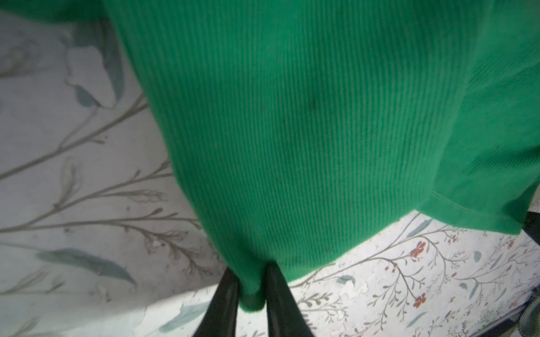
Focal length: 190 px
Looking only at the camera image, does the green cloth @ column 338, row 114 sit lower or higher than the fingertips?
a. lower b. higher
b.

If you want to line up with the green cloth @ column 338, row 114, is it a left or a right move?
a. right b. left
a.

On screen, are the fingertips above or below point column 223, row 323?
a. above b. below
a.

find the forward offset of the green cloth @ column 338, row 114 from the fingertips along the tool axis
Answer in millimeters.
8 mm

